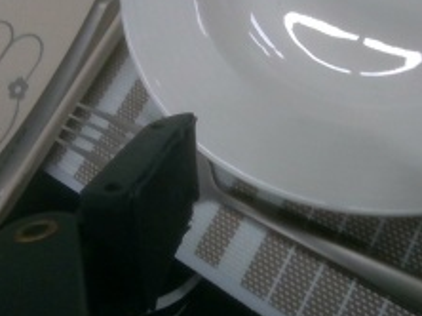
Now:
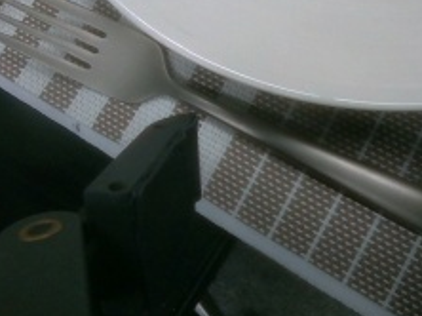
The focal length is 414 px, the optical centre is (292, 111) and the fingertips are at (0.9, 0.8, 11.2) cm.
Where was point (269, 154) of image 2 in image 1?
[295, 248]
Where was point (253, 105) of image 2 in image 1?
[282, 208]
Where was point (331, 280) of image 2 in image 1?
out of view
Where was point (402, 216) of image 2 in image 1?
[403, 298]
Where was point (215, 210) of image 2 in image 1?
[251, 296]
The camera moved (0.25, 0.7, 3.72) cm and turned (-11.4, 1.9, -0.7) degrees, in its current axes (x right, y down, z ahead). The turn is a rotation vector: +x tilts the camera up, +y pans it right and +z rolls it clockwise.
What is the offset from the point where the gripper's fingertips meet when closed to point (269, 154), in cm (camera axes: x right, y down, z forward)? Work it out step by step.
In image 1: (295, 248)
Lens distortion: small
Without the rotation = (295, 248) rotated by (11.4, -1.9, 0.7) degrees = (280, 161)
Shift in x = 280 - 269 = 11 px
Pixels from centre = 280 - 292 = -12 px
Depth = (focal length × move right - pixels from centre × move ahead) / shift = (414 × 0.25 - (-12) × 3.72) / 11 = (103.5 - (-44.64)) / 11 = 148.14 / 11 = 13.5 cm
Right of the camera = (x - centre x) × depth / focal length = (269 - 292) × 13.5 / 414 = -0.8 cm
Down from the camera = (y - centre y) × depth / focal length = (154 - 111) × 13.5 / 414 = 1.4 cm
Offset = (right, down, depth) - fingertips = (-0.8, 1.4, 13.5) - (0.9, 0.8, 11.2) = (-1.7, 0.6, 2.3) cm
If I closed now, would that point be between the fingertips? no
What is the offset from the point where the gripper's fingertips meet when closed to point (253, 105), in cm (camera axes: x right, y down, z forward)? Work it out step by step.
In image 1: (282, 208)
Lens distortion: small
Without the rotation = (282, 208) rotated by (11.4, -1.9, 0.7) degrees = (268, 124)
Shift in y = 124 - 105 = 19 px
Pixels from centre = 124 - 111 = 13 px
Depth = (focal length × move down - pixels from centre × move ahead) / shift = (414 × 0.7 - 13 × 3.72) / 19 = (289.8 - 48.36) / 19 = 241.44 / 19 = 12.7 cm
Right of the camera = (x - centre x) × depth / focal length = (253 - 292) × 12.7 / 414 = -1.2 cm
Down from the camera = (y - centre y) × depth / focal length = (105 - 111) × 12.7 / 414 = -0.2 cm
Offset = (right, down, depth) - fingertips = (-1.2, -0.2, 12.7) - (0.9, 0.8, 11.2) = (-2.1, -1.0, 1.5) cm
If I closed now, would that point be between the fingertips? no
